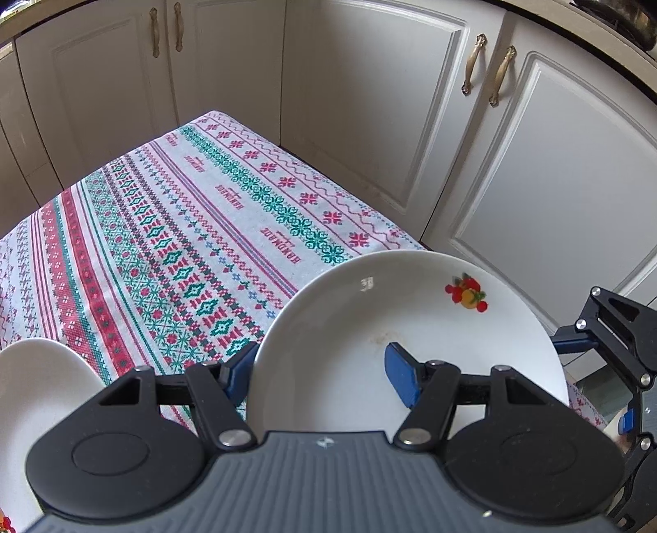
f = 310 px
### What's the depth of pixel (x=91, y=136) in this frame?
approximately 54.9 cm

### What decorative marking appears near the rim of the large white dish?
A red and yellow fruit motif

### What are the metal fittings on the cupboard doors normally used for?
Pulling the doors open

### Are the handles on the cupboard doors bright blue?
No, the handles are a brass or gold-like colour.

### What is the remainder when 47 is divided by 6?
The remainder is 5.

